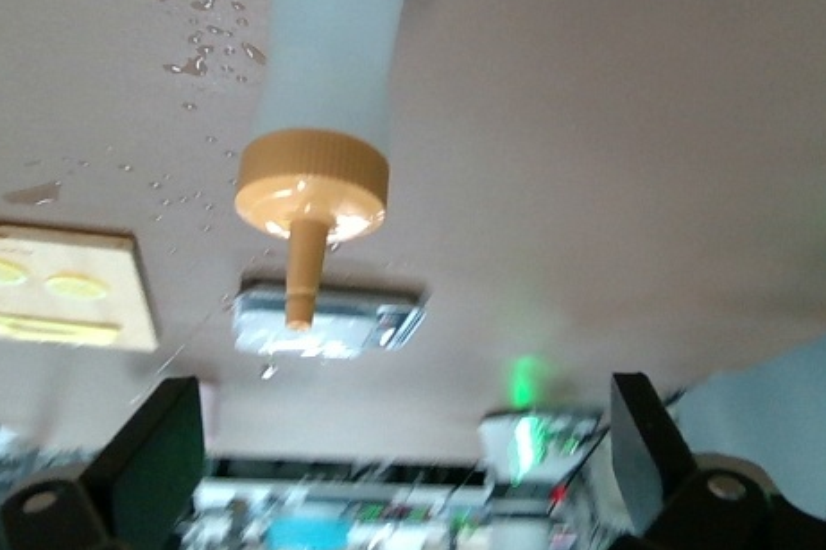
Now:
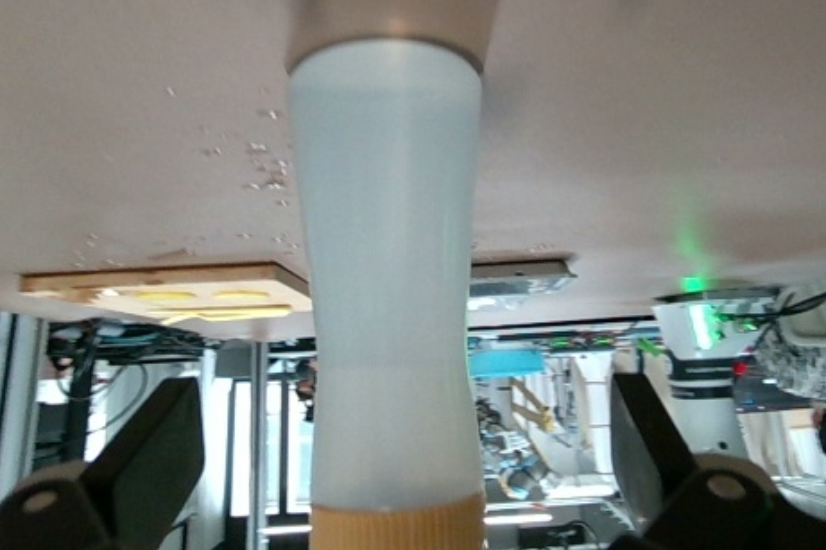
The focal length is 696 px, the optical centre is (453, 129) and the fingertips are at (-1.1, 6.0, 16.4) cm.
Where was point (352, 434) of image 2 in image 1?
[288, 89]
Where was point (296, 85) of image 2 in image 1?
out of view
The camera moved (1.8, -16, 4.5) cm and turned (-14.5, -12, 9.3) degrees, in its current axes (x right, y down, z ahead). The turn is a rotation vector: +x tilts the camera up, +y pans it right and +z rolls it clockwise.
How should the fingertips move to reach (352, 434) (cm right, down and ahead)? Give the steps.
Match in image 1: (288, 89)
Lens distortion: small
Corrected for the turn = (288, 89) rotated by (14.5, 12, -9.3) degrees = (414, -74)
Parallax in y = -74 - 434 = -508 px
Pixels from centre = -74 - 129 = -203 px
Depth = (focal length · move down - pixels from centre · move ahead) / parallax = (696 · (-16) - (-203) · 4.5) / (-508) = (-11136 - (-913.5)) / (-508) = -10222.5 / (-508) = 20.1 cm
Right of the camera = (x - centre x) · depth / focal length = (352 - 453) · 20.1 / 696 = -2.9 cm
Down from the camera = (y - centre y) · depth / focal length = (434 - 129) · 20.1 / 696 = 8.8 cm
From the fingertips = (right, down, depth) - fingertips = (-2.9, 8.8, 20.1) - (-1.1, 6.0, 16.4) = (-1.8, 2.8, 3.7) cm
Would the fingertips close on that exact spot? no
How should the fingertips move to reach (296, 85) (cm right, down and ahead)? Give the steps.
Match in image 1: out of view, so can't triangulate
Depth ≈ 24.4 cm
Right of the camera = (x - centre x) · depth / focal length = (296 - 453) · 24.4 / 696 = -5.5 cm
Down from the camera = (y - centre y) · depth / focal length = (85 - 129) · 24.4 / 696 = -1.5 cm
From the fingertips = (right, down, depth) - fingertips = (-5.5, -1.5, 24.4) - (-1.1, 6.0, 16.4) = (-4.4, -7.5, 8.0) cm
Would the fingertips close on that exact spot? no
